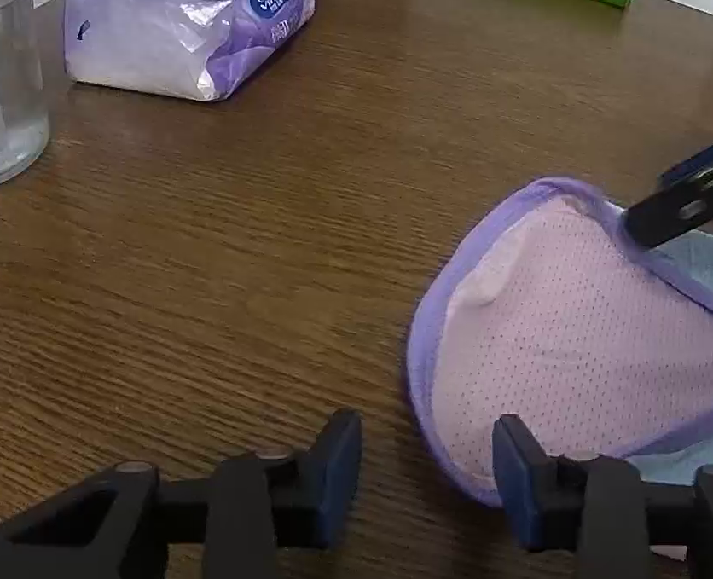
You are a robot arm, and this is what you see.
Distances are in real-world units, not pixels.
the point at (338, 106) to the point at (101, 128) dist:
118 mm.
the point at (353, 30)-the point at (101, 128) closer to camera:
The point at (101, 128).
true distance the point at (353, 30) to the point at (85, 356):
284 mm.
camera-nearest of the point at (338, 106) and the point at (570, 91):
The point at (338, 106).
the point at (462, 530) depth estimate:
159 mm.
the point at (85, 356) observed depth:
189 mm.
